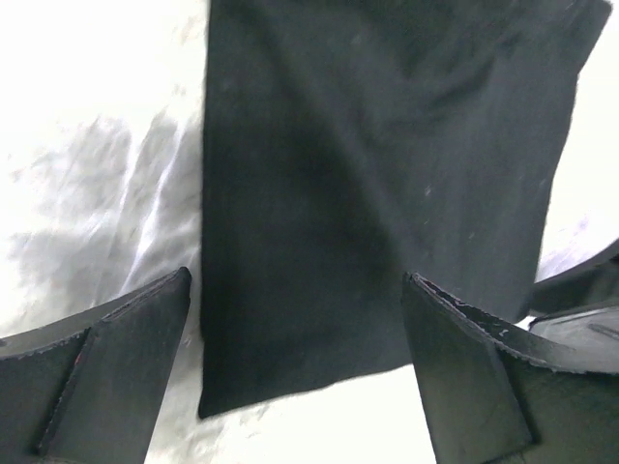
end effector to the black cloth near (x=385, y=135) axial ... 7.1 centimeters
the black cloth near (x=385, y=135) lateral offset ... right by 4.2 centimeters
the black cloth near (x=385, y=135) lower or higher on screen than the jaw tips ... higher
